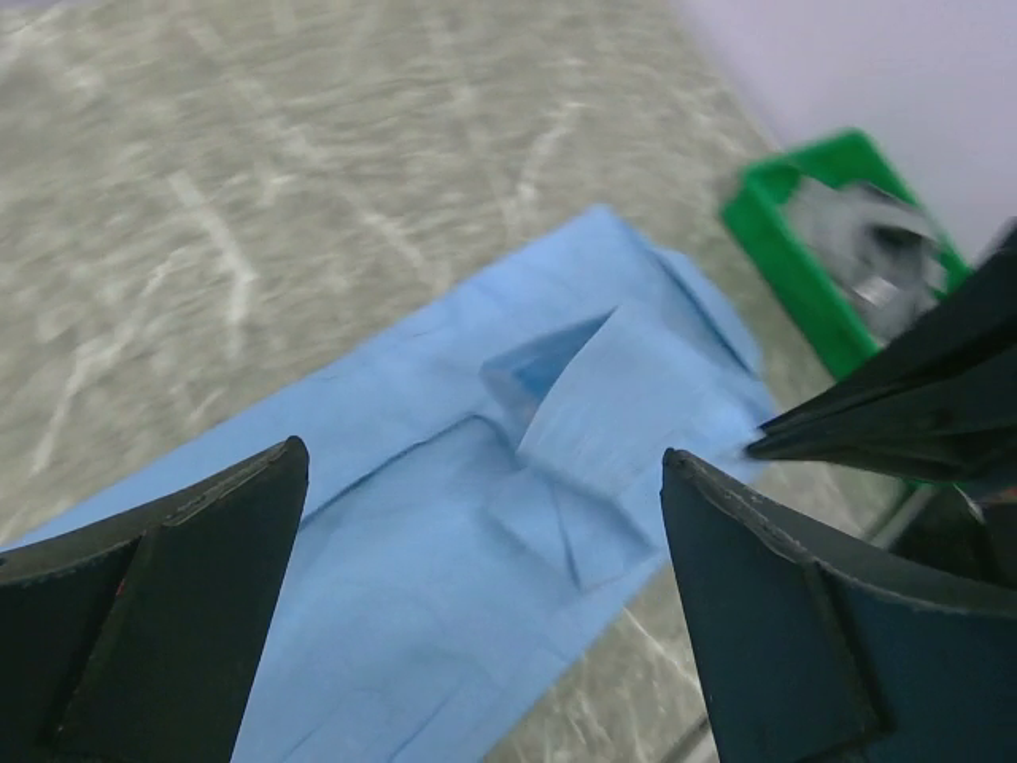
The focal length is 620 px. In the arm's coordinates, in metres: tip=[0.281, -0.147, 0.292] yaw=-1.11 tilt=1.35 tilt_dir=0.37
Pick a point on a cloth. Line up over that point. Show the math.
Cloth: at (482, 528)
Where the gripper would land: (338, 597)
Error right in the picture ≈ 0.092 m
Error up in the picture ≈ 0.051 m
Picture right, in the arm's axes = (cos(yaw), sin(yaw)) = (cos(-1.11), sin(-1.11)) = (0.445, -0.896)
Picture up, in the arm's axes = (-sin(yaw), cos(yaw)) = (0.896, 0.445)
Move = error right × picture right + error up × picture up = 0.092 × (0.445, -0.896) + 0.051 × (0.896, 0.445) = (0.087, -0.060) m
New position = tip + move = (0.281, -0.147) + (0.087, -0.060) = (0.368, -0.207) m
Length of the move = √(0.087² + (-0.060)²) = 0.106 m
Lined up before moving (within 0.02 m)? 0.106 ≥ 0.02, so no
